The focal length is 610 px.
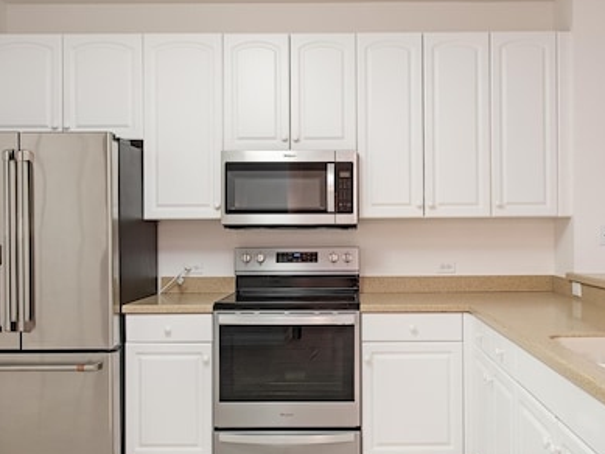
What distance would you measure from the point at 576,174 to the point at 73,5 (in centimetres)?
298

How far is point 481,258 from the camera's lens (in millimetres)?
3448

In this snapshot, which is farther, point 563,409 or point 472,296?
point 472,296

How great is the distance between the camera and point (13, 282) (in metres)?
2.88

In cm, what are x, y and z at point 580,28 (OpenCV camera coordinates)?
(146, -104, 306)

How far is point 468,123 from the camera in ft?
10.3

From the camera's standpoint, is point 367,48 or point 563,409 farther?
point 367,48

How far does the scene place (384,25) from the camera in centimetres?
349

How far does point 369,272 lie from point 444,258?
0.44 meters

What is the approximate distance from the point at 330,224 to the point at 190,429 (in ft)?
3.98

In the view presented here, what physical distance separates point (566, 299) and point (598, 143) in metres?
0.83

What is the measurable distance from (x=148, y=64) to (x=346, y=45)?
104 cm

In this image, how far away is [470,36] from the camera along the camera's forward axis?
3.13 meters

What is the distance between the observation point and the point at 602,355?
1932 millimetres

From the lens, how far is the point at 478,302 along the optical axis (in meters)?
2.92

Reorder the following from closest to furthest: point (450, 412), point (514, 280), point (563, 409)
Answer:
point (563, 409), point (450, 412), point (514, 280)

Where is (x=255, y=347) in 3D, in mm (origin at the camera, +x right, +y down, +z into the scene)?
(-219, 580, 2936)

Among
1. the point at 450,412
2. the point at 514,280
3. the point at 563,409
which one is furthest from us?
the point at 514,280

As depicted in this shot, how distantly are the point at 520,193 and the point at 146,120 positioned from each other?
6.59 ft

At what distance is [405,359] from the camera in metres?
2.87

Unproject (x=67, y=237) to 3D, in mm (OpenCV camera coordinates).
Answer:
(-1066, 48, 2887)

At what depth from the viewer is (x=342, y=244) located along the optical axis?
3486mm

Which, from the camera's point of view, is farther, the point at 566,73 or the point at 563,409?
the point at 566,73
